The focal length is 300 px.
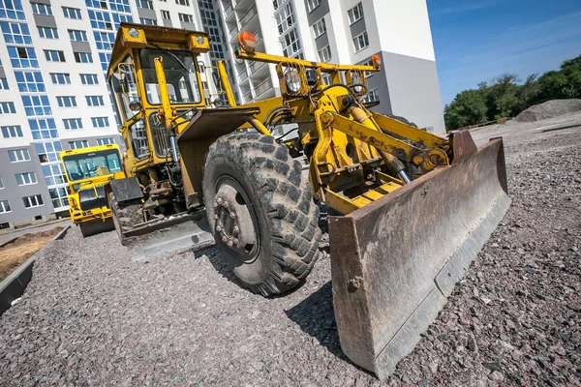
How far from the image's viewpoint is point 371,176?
3.96 meters

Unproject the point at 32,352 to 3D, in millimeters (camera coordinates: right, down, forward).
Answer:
(-2173, 1341, 2541)

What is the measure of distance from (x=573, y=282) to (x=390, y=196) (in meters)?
1.43

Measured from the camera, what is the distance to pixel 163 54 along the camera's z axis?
15.8ft

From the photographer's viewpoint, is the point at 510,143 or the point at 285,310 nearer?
the point at 285,310

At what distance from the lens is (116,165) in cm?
1190

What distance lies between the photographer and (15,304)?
3.95 meters

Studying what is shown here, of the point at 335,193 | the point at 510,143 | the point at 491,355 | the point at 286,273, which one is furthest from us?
the point at 510,143

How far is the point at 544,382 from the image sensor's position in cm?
141

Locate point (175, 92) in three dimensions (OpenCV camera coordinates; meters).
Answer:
(-1.93, -1.70, 5.07)

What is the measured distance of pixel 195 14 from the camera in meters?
39.9

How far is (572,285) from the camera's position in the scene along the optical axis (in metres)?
2.01

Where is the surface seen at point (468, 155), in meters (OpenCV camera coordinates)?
(1.58, -0.34, 2.69)

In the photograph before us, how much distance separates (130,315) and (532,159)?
304 inches

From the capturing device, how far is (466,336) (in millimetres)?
1772

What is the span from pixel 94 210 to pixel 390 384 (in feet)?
33.4

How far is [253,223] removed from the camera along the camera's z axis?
2.62m

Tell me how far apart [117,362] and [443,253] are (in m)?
2.57

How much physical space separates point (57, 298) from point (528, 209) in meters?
5.77

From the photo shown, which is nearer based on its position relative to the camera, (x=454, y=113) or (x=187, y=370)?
(x=187, y=370)

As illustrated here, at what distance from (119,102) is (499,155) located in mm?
5959

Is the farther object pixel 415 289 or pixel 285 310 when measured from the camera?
pixel 285 310

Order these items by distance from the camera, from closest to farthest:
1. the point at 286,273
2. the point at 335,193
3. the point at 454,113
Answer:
the point at 286,273 < the point at 335,193 < the point at 454,113
